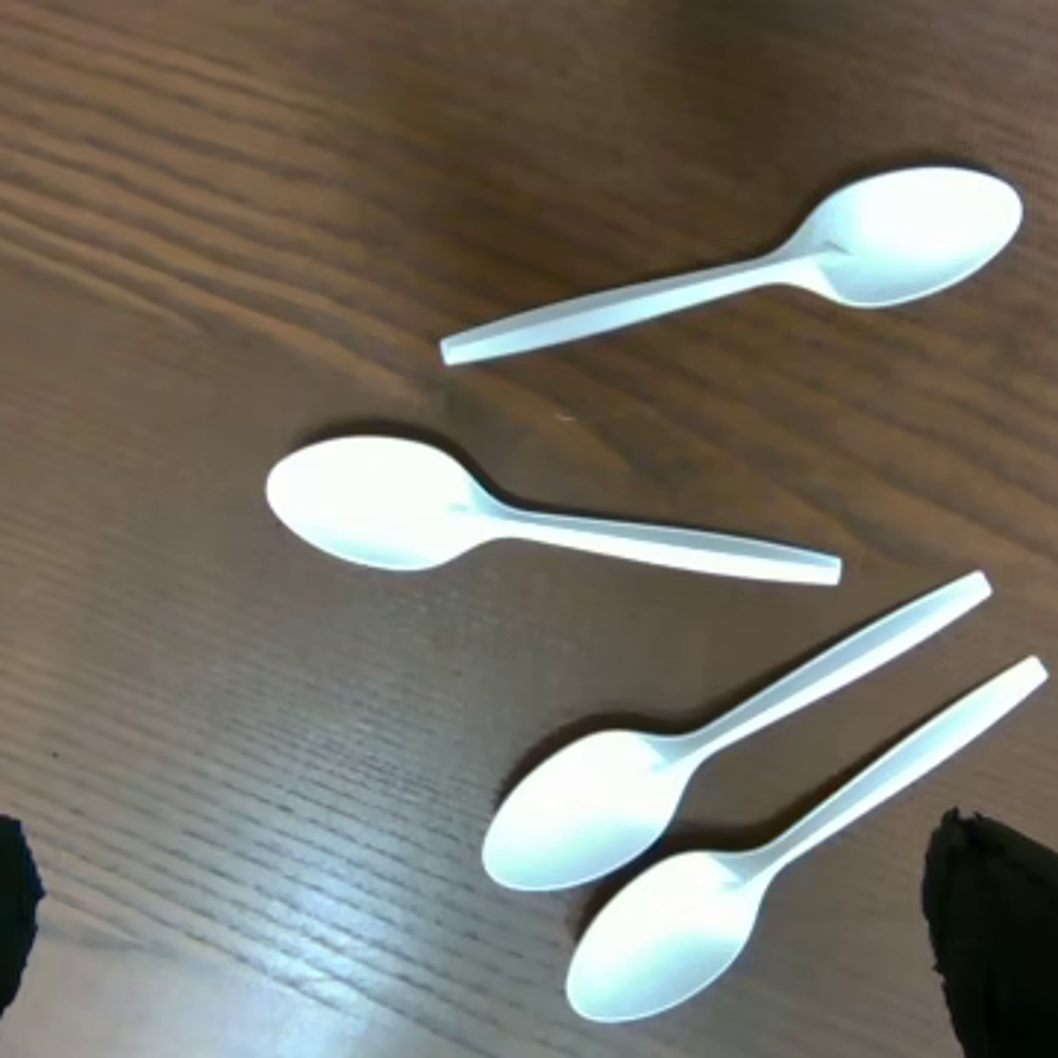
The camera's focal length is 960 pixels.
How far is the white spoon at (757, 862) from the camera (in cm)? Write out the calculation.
Real size ≈ 15.1 cm
Endpoints: (578, 1007), (977, 687)
Size in the image = sqrt((977 - 578)^2 + (1007 - 687)^2) = 511 px
Depth = focal length * real size / size in the image = 960 * 15.1 / 511 = 28.4 cm
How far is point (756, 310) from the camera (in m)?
0.285
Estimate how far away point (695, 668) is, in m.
0.284
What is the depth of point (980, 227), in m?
0.272
